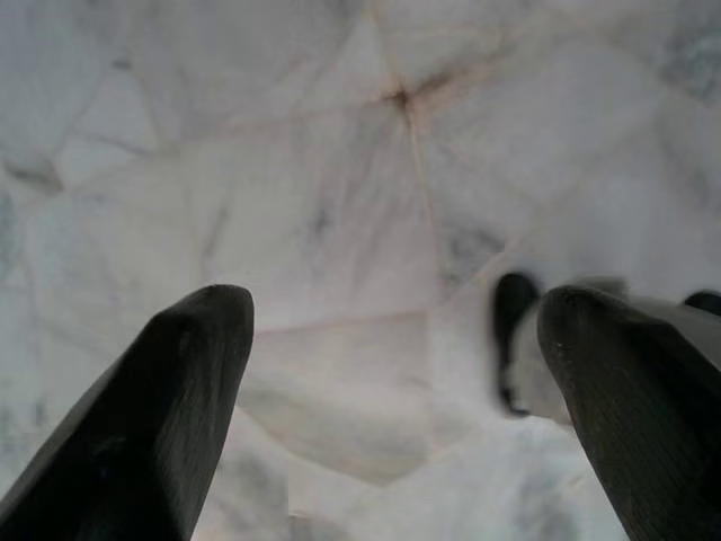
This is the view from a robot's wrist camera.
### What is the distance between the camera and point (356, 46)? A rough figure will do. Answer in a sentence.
From where the picture was taken, point (356, 46) is about 0.69 meters away.

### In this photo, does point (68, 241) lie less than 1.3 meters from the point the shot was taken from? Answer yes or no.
yes

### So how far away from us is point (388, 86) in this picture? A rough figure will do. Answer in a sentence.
The depth at point (388, 86) is 0.68 meters.

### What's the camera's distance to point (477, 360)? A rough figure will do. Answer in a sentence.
Point (477, 360) appears at a camera distance of 0.66 meters.

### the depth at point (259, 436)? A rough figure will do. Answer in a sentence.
The depth of point (259, 436) is 0.73 meters.

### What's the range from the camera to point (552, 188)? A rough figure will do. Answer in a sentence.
Along the camera's viewing axis, point (552, 188) is 0.64 meters out.

